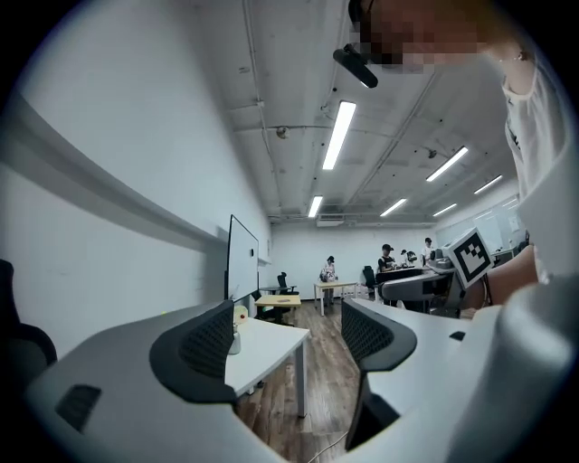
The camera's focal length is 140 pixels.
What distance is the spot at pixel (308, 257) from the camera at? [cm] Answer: About 543.2 cm from the camera.
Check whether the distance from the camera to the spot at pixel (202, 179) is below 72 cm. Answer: no
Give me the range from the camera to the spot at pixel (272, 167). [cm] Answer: I'd estimate 268.2 cm.
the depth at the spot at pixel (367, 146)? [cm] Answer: Around 254.1 cm.
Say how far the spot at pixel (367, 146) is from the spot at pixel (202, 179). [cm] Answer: Roughly 329.0 cm.
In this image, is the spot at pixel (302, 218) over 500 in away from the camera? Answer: no
